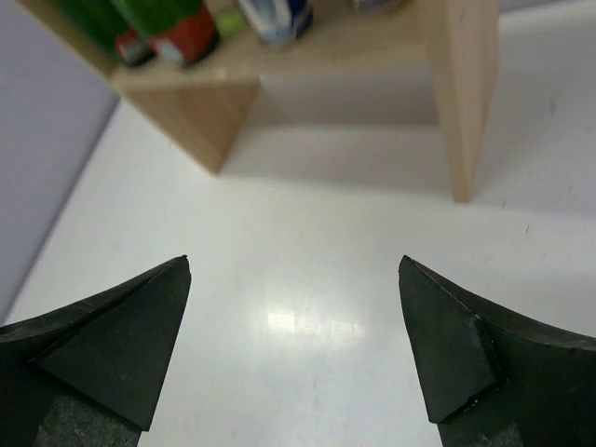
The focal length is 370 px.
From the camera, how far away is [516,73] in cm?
45.1

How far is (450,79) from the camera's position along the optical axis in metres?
0.255

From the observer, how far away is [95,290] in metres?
0.605

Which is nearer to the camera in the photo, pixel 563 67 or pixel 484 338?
pixel 484 338

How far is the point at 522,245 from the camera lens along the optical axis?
36.3 cm

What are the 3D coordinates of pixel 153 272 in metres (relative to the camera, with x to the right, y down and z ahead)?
(-0.052, 0.017, 0.124)

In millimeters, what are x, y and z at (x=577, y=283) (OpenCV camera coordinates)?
(248, 56, 330)

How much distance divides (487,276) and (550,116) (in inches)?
7.91

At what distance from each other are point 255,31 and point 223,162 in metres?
0.317

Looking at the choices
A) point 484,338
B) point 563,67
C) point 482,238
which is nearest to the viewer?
point 484,338

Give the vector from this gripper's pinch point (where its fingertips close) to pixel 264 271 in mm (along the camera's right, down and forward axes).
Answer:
(-48, 46, 328)

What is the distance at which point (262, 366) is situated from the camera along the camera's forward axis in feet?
1.387

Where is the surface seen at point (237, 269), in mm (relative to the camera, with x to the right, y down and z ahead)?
(-92, 65, 498)

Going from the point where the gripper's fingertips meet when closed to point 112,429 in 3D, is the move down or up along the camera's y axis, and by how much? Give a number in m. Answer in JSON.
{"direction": "down", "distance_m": 0.035}

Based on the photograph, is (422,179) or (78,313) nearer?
(78,313)

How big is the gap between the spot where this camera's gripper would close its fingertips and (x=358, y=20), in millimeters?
226

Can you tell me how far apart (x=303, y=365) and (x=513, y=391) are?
0.364 meters

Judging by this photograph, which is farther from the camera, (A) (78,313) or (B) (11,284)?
(B) (11,284)

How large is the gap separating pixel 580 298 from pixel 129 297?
0.372 m

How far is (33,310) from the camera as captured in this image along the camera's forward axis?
65.3 centimetres

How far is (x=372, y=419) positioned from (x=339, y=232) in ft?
0.683

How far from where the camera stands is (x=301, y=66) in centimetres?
30.0

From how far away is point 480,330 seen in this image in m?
0.079

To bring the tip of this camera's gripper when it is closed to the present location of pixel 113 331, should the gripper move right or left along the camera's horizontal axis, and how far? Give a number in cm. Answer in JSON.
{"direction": "left", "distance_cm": 4.4}

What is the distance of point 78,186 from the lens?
2.544ft

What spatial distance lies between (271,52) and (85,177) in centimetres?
64.7

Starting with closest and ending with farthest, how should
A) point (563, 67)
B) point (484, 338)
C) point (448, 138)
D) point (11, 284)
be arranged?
point (484, 338) → point (448, 138) → point (563, 67) → point (11, 284)
